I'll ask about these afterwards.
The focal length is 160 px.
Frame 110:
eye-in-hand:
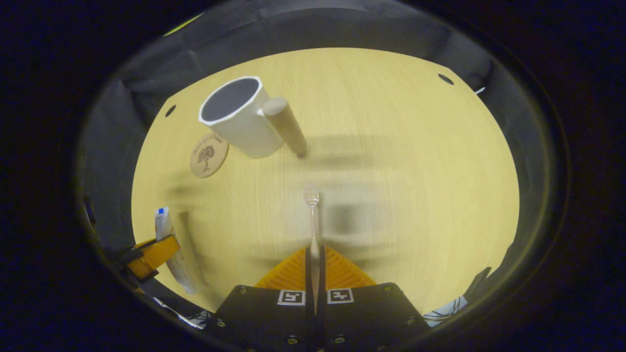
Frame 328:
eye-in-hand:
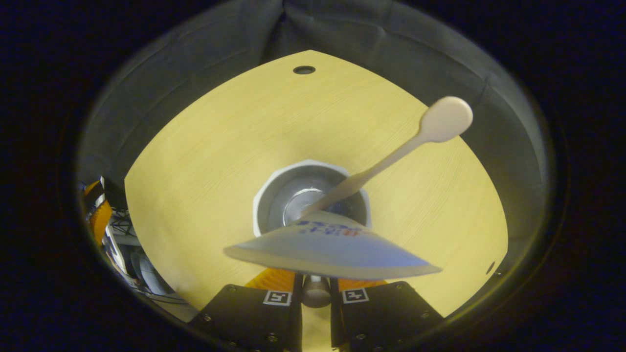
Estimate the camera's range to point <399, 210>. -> 0.213 metres
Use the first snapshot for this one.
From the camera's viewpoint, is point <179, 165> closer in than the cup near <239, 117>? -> no
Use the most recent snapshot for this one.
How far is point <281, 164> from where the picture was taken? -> 0.236 metres
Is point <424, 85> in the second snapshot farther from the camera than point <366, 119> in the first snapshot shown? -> yes
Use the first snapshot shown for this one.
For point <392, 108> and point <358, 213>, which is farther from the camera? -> point <392, 108>
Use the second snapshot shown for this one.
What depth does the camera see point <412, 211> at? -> 0.212 metres
